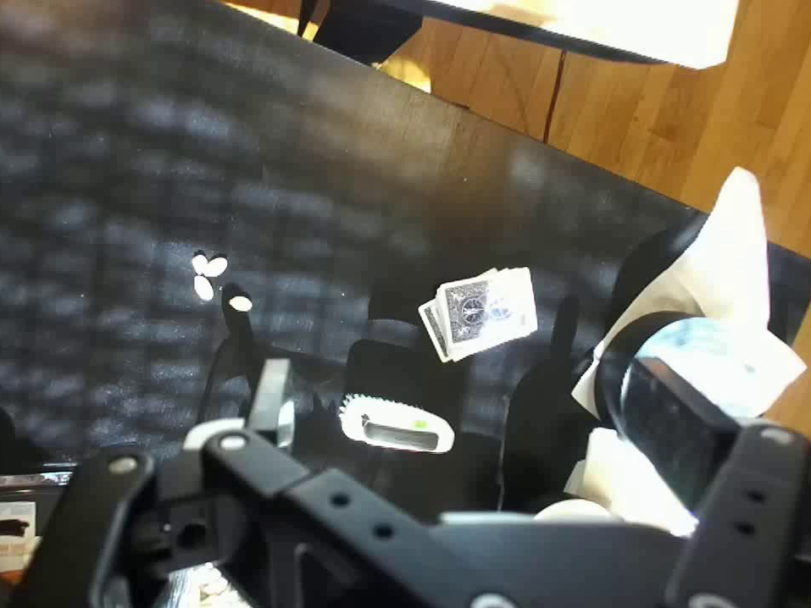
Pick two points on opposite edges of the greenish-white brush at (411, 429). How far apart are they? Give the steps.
Actual size ≈ 11.4 cm
Edges: (338, 413), (453, 438)
Apparent size = √((453 - 338)² + (438 - 413)²) = 118 px
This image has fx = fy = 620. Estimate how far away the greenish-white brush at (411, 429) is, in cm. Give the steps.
Distance = focal length · actual size / apparent size = 620 · 11.4 / 118 = 59.9 cm
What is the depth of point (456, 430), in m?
0.629
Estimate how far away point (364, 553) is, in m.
0.081
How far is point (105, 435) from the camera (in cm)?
56.7
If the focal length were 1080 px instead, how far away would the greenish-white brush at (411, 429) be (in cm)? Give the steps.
Distance = focal length · actual size / apparent size = 1080 · 11.4 / 118 = 104.3 cm
